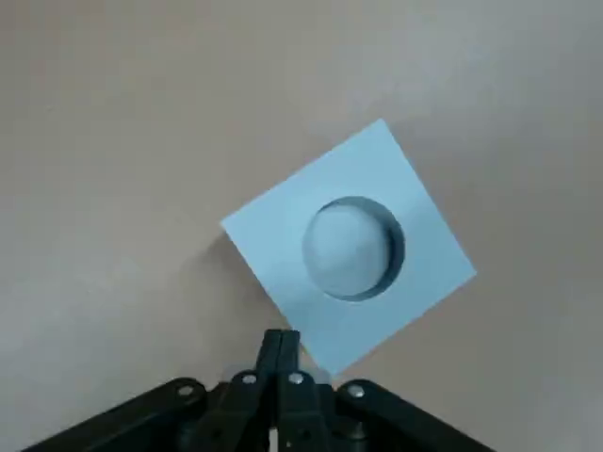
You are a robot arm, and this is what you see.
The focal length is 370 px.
- please estimate depth for the point at (349, 285)
Measure in centimeters.
= 18.4
- Is the point at (526, 313) more than 67 cm from where the picture was taken?
= nope
- Looking at this photo, what's the depth of the point at (349, 422) (centimeters)?
= 9.9
- i need the depth for the point at (66, 292)
Measure in centimeters.
= 23.7
